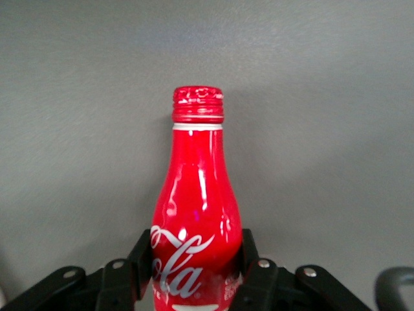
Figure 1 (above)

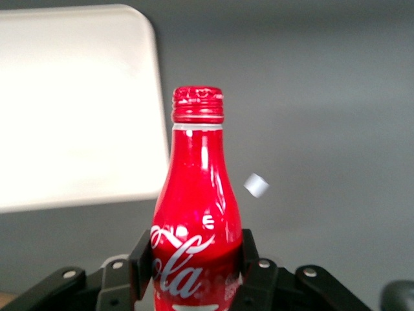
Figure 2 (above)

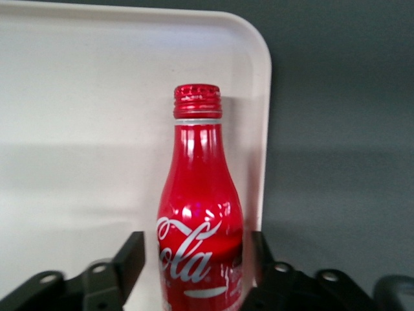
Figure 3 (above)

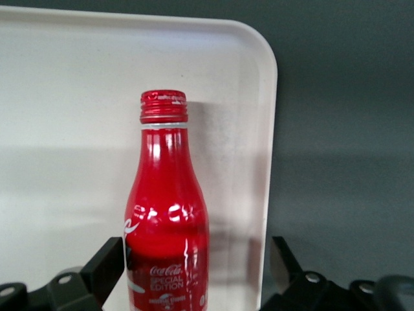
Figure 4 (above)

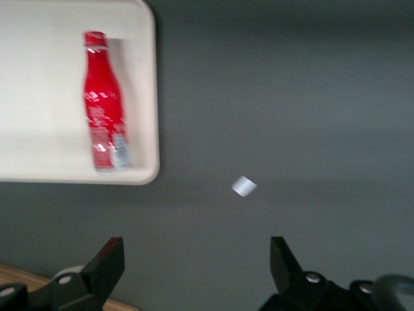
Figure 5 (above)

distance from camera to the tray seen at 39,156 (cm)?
39.4
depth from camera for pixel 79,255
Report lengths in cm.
43.8
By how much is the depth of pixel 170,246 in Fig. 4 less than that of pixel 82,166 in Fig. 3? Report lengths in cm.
4.6
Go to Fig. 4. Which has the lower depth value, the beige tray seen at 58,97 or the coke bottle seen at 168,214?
coke bottle
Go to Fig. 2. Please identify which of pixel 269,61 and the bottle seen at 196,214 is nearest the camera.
bottle seen at 196,214
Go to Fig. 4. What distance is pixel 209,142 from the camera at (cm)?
18.7
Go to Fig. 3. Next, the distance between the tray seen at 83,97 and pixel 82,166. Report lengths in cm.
4.9
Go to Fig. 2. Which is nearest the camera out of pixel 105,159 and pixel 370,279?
pixel 105,159
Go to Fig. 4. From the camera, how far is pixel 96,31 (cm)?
17.9
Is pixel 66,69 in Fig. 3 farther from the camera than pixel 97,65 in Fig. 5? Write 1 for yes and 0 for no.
0
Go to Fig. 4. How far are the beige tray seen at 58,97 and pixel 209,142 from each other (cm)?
11.6
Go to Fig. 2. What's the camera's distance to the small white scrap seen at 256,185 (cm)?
39.5
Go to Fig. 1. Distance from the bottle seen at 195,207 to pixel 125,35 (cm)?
12.8
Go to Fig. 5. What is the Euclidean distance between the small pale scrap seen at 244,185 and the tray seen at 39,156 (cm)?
33.2
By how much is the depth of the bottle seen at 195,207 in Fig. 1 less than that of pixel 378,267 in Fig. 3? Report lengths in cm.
7.4
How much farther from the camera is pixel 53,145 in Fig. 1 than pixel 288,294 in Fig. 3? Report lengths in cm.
9.1
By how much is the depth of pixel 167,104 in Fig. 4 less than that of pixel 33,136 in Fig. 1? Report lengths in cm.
3.2
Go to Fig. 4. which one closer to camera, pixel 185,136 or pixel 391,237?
pixel 185,136
